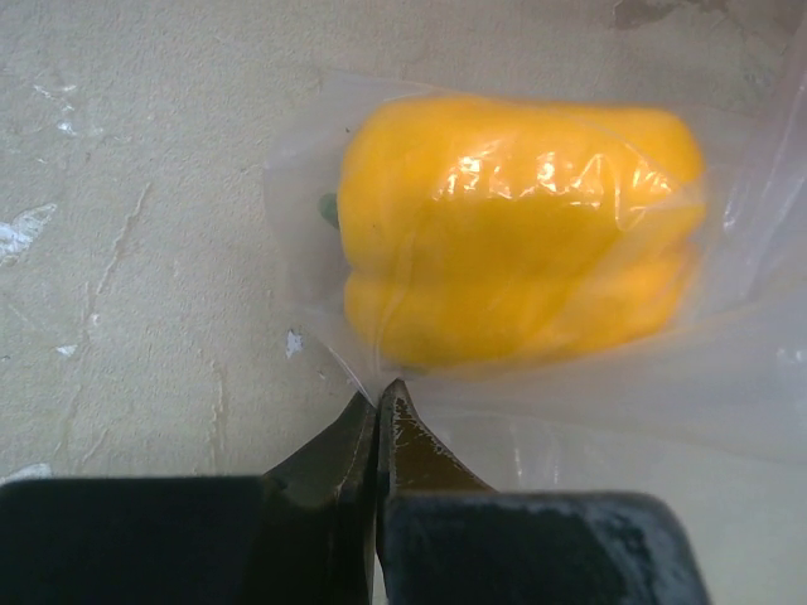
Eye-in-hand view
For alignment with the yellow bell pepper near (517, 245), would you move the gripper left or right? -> Right.
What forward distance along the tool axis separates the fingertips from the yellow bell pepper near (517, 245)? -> 1.2 cm.
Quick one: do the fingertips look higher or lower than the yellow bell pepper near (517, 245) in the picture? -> Lower.
